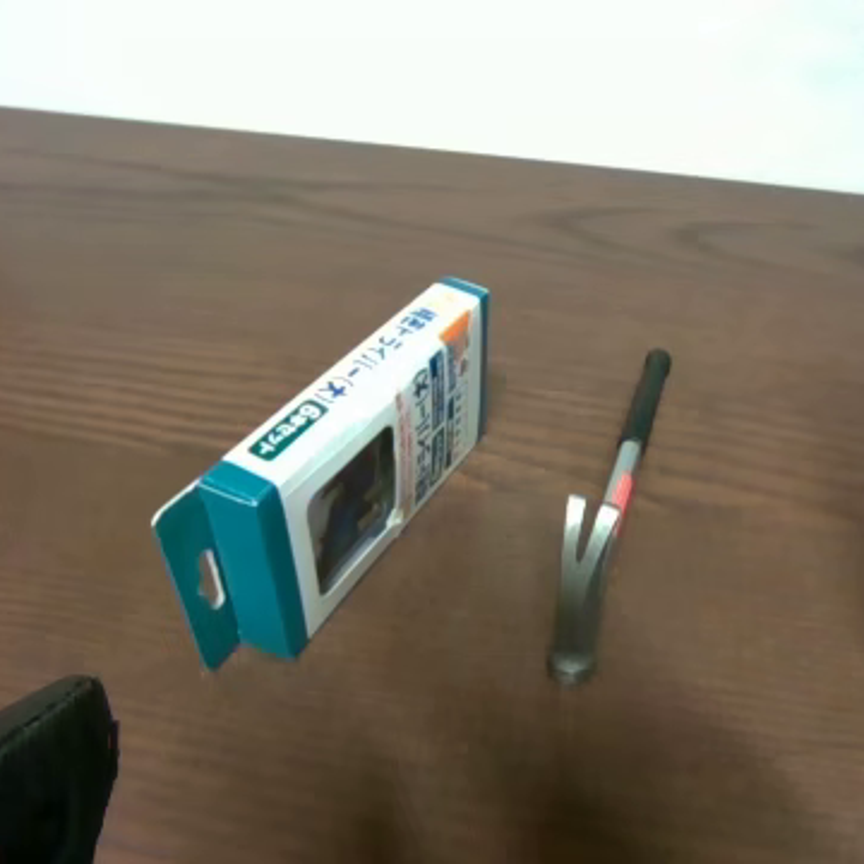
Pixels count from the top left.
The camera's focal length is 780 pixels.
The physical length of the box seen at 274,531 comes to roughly 145 mm.
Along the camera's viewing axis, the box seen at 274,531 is 224 mm out.
